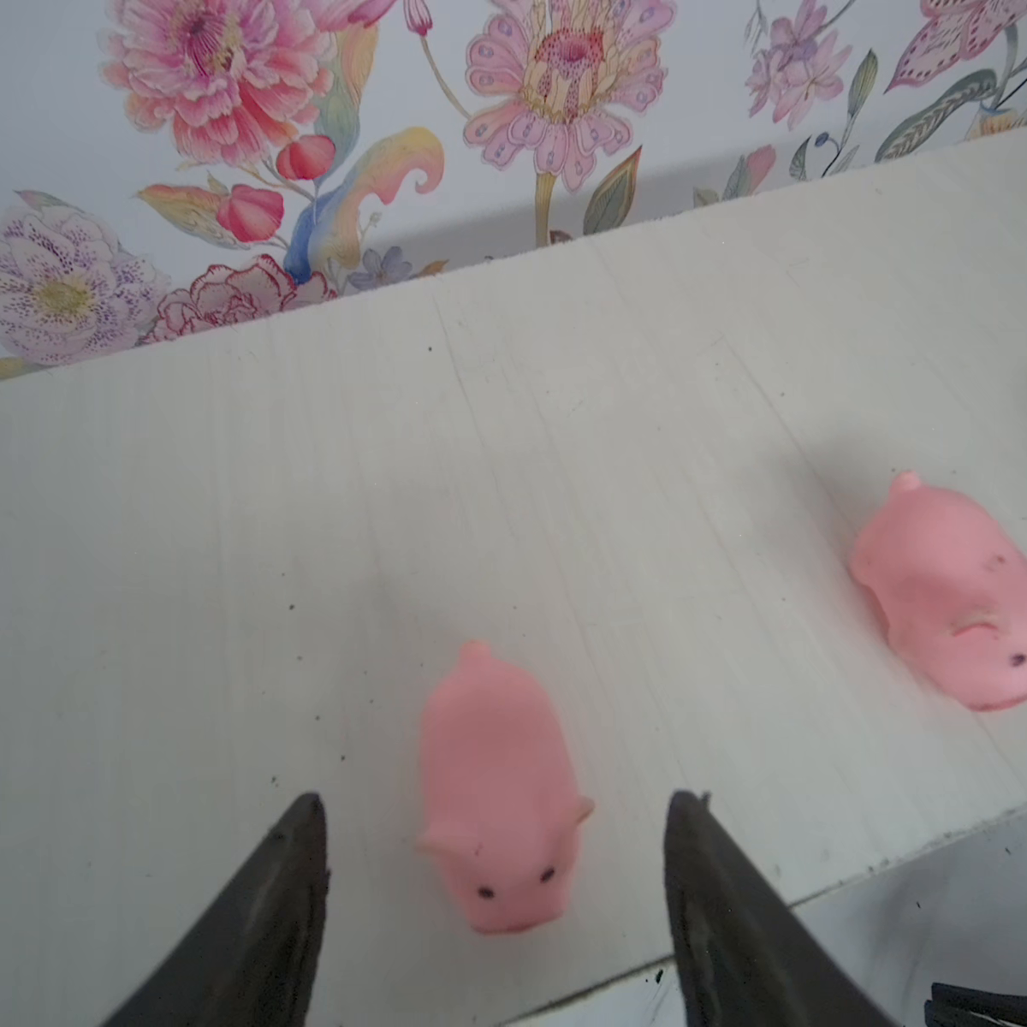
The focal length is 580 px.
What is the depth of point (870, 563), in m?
0.141
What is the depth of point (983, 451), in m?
0.167
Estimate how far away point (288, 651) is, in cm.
14.7
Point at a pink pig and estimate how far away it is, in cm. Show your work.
Position in the image: (492, 737)
Edges: (420, 786), (579, 790)
Size in the image = √((579 − 420)² + (790 − 786)²) = 159 px
Physical size ≈ 3.0 cm
Distance from the camera = focal length × physical size ÷ size in the image = 580 × 3.0 ÷ 159 = 10.9 cm
